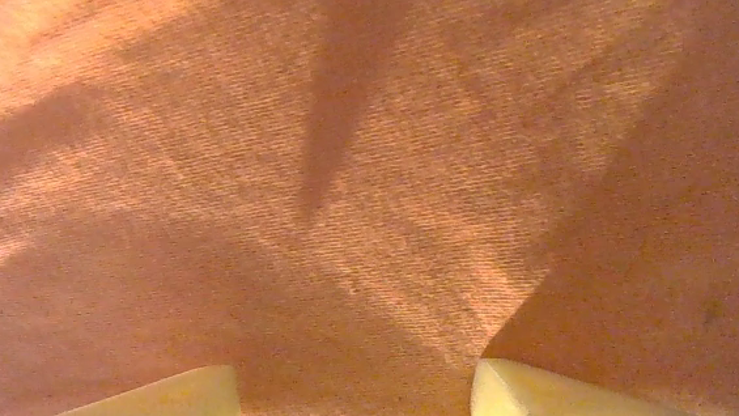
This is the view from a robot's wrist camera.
Right now, the orange cloth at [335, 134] is 4.6 centimetres from the gripper tips.
